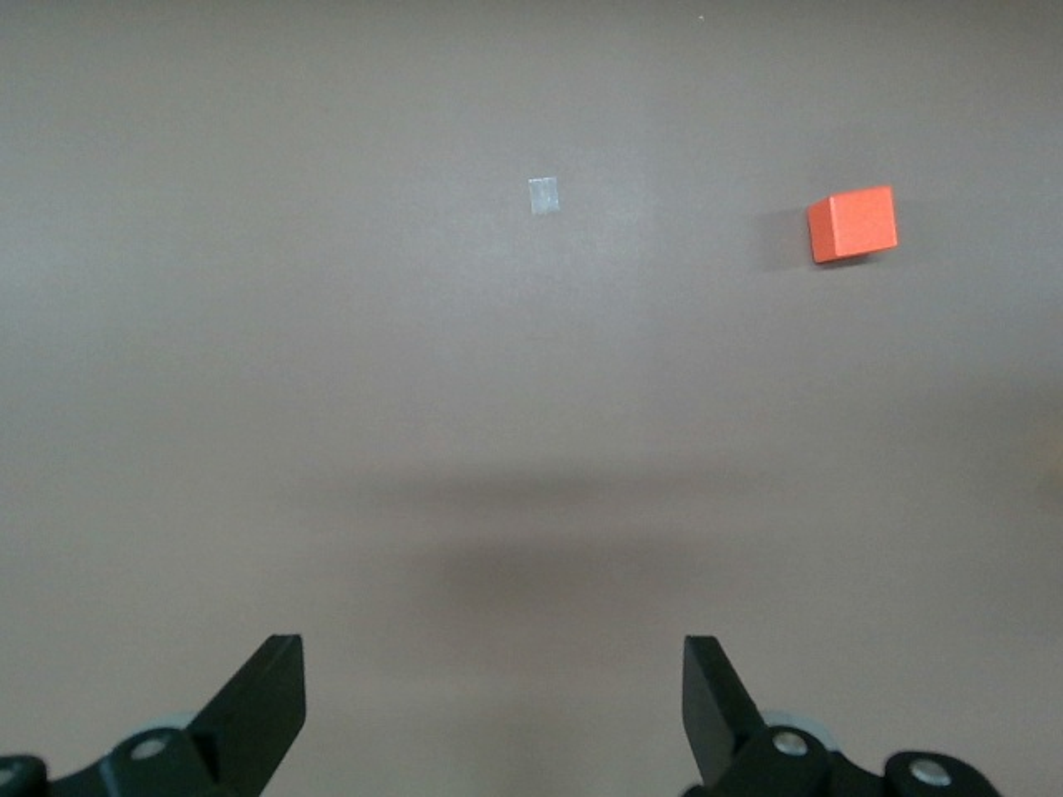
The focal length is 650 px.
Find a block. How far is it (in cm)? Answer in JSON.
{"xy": [854, 223], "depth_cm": 51.9}
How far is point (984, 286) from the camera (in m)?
0.564
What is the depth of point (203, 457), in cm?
60.5
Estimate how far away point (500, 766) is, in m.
0.635
